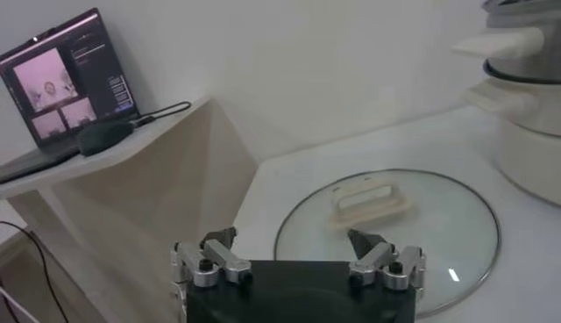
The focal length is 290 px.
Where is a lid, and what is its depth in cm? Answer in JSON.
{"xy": [414, 206], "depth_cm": 39.8}
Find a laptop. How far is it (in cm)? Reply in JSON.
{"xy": [61, 72], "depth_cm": 68.9}
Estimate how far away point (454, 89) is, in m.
0.61
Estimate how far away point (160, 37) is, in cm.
65.5
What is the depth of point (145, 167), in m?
0.81
